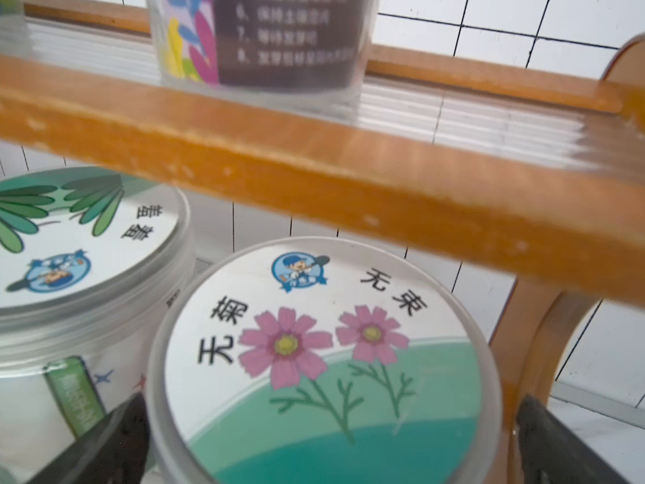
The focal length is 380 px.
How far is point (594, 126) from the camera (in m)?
0.100
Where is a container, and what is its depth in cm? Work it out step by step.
Pixel: (324, 382)
Endpoints: (148, 393), (499, 390)
Apparent size = sqrt((499 - 148)^2 + (393 - 390)^2) = 351 px
Real size ≈ 7.7 cm
Distance from the camera = focal length * real size / apparent size = 380 * 7.7 / 351 = 8.3 cm
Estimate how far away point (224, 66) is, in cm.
8.0
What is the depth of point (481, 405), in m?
0.082
